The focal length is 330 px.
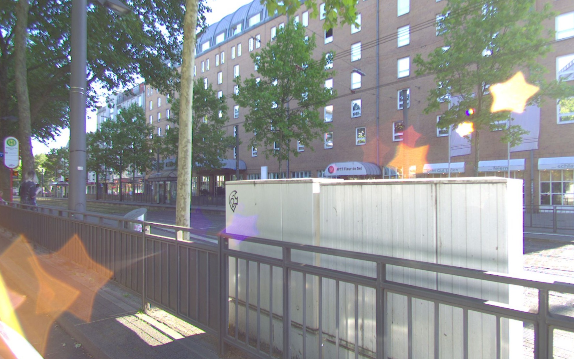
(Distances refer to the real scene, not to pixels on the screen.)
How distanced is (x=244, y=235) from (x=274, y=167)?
2868cm

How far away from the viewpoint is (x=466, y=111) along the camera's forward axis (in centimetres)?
1258

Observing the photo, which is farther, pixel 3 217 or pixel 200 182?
pixel 200 182

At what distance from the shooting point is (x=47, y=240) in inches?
260

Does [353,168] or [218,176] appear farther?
[218,176]

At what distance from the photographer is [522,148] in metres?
19.6

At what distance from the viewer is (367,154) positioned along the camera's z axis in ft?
104

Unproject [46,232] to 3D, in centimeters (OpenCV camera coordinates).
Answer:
(-483, 103, 657)

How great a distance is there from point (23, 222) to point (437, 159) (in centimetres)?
2720

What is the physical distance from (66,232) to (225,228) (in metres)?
8.64

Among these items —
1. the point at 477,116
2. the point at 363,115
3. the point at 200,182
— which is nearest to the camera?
the point at 477,116

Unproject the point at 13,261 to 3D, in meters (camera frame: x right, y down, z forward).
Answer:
(-5.31, 1.54, 6.33)

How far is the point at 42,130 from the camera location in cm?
4129

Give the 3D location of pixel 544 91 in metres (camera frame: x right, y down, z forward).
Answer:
(9.13, -3.04, 11.83)

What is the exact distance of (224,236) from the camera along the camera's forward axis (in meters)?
11.9

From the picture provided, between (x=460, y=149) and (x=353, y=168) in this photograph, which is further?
(x=353, y=168)

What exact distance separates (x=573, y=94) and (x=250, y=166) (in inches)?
1379

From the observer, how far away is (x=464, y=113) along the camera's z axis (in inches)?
500

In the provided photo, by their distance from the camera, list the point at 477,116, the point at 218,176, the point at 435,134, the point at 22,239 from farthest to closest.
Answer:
the point at 218,176 > the point at 435,134 > the point at 477,116 > the point at 22,239

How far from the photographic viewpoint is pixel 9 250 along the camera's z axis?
7473 millimetres

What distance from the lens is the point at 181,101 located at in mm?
4205

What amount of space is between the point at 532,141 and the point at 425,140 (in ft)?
30.6

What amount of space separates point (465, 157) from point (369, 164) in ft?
25.5
